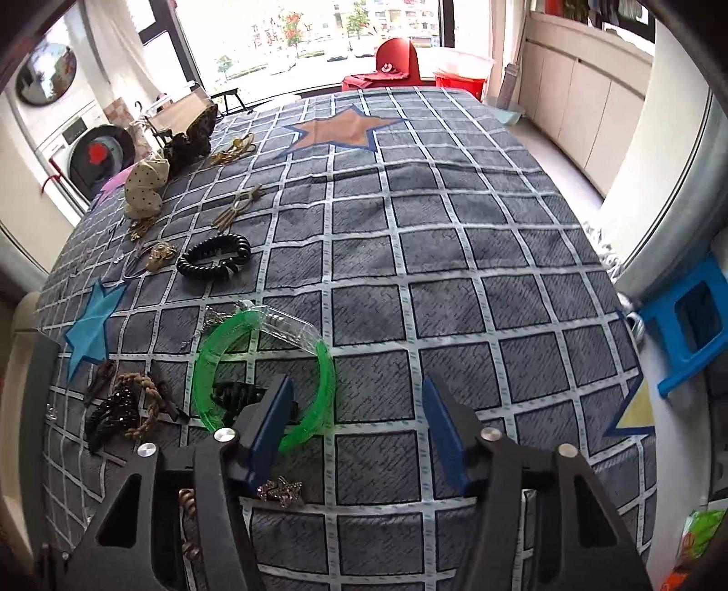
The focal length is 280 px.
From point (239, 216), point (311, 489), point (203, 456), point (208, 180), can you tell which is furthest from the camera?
point (208, 180)

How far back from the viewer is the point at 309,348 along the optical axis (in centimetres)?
14.1

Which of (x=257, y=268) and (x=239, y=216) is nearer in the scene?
(x=257, y=268)

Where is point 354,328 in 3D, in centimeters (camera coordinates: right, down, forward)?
(-0.1, 0.9, 14.4)

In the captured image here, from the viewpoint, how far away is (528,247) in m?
0.156

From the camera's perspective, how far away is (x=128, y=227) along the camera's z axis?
0.247 metres

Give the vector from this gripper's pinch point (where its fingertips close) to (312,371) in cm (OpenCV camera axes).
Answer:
(-2.3, -0.6, 0.6)

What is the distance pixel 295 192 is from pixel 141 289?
15.6 cm

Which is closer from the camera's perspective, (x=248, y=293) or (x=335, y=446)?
(x=335, y=446)

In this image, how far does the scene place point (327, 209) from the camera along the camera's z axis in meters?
0.192

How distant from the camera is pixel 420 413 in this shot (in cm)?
11.8

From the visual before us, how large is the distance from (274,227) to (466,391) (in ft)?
0.540

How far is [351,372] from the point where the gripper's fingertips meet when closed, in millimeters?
8

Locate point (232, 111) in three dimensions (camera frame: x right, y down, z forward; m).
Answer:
(-0.746, -1.205, 1.247)

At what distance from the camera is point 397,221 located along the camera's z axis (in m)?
0.178

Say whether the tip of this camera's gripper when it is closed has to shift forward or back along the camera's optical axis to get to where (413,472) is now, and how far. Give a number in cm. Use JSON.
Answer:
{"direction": "back", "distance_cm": 2.3}

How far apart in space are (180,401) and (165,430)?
2.2 centimetres

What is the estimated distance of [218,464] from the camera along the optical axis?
0.198 ft

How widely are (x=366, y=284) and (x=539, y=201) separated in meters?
0.161

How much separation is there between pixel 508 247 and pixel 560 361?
0.079 meters

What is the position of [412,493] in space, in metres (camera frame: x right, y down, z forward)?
(0.025, 0.079, 0.101)

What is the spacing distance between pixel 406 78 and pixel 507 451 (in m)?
1.610

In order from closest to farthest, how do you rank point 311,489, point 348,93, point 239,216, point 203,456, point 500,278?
point 203,456, point 311,489, point 500,278, point 239,216, point 348,93

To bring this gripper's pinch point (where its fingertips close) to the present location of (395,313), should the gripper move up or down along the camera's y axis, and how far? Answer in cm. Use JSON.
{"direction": "up", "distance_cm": 3.5}

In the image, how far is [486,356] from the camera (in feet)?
0.417

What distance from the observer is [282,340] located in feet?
0.477

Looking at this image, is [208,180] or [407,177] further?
[208,180]
